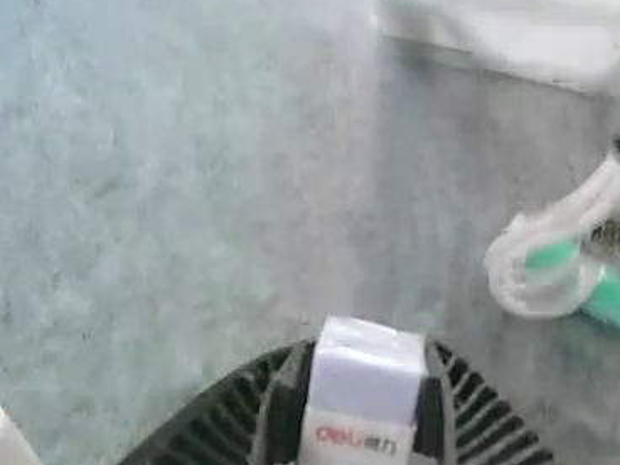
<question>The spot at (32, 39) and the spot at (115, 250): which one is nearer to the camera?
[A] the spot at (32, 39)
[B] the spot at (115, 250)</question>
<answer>[B] the spot at (115, 250)</answer>
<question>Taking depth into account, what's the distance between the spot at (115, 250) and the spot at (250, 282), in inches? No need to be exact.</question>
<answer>2 in</answer>
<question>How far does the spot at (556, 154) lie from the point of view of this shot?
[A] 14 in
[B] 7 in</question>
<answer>[A] 14 in</answer>
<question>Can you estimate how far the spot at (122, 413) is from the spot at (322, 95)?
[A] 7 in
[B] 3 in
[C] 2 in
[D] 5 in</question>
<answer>[A] 7 in</answer>
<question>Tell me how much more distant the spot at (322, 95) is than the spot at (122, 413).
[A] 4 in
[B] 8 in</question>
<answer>[A] 4 in</answer>
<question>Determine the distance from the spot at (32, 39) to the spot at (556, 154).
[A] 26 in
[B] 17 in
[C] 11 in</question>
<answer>[C] 11 in</answer>
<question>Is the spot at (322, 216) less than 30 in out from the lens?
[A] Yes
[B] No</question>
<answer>[A] Yes</answer>
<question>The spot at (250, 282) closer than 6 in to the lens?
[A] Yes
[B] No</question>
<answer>[B] No</answer>
